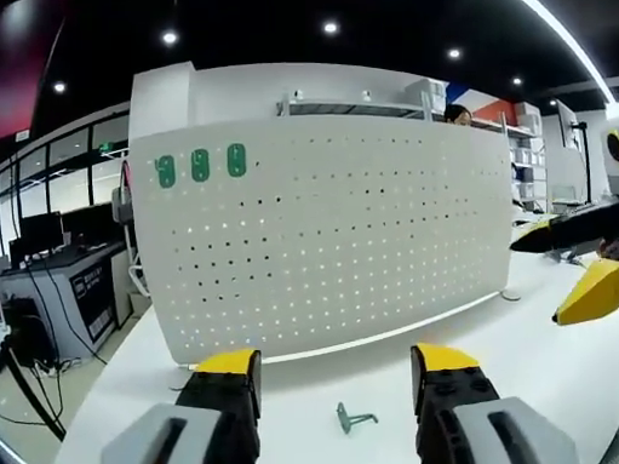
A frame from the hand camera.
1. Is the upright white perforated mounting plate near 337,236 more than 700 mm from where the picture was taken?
No.
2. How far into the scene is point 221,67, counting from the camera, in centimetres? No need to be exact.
Approximately 240 cm.
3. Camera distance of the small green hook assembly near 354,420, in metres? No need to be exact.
Approximately 0.24 m.
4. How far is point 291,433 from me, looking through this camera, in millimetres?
Approximately 233 mm.
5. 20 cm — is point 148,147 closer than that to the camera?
No.
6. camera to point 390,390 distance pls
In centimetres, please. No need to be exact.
Approximately 28 cm.
